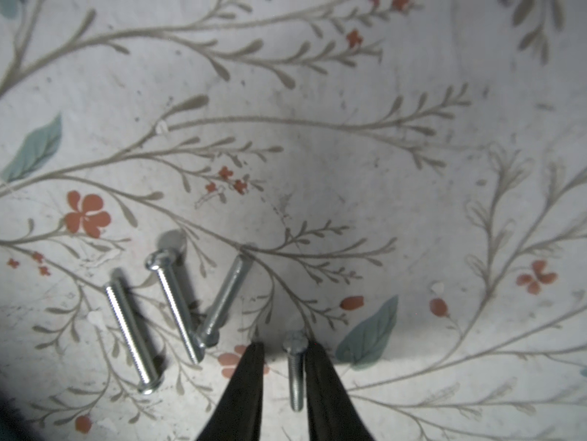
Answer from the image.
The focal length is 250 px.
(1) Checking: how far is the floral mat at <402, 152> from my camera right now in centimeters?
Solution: Approximately 7.6 cm.
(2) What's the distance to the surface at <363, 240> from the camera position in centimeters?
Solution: It's roughly 8.4 cm from the lens.
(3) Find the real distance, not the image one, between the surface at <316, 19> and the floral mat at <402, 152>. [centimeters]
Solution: It comes to 4.3 cm.
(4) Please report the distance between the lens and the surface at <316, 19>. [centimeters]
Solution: It's 6.6 cm away.
